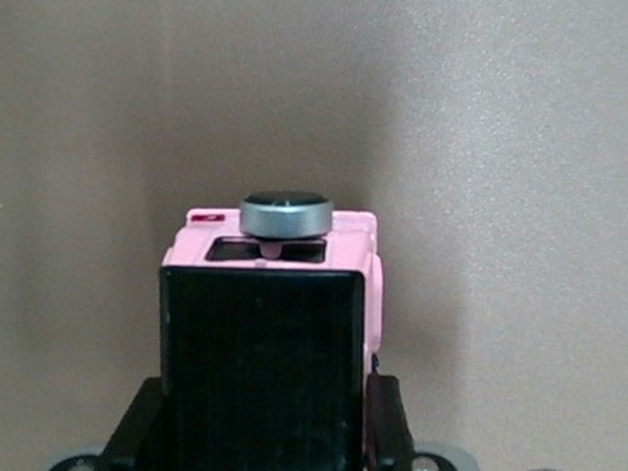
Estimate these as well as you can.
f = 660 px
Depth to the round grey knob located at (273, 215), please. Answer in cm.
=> 13.9 centimeters from the camera.
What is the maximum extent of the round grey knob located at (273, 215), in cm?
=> My estimate is 2.0 centimeters.
